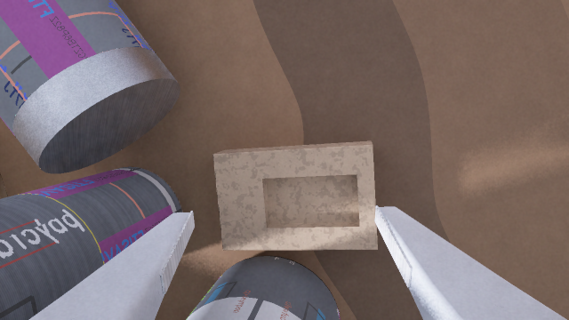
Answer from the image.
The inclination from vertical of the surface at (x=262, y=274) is 0°.
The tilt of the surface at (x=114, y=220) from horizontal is 90°.
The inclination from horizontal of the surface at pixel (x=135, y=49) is 78°.
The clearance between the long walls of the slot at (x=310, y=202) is 2 centimetres.
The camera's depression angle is 76°.
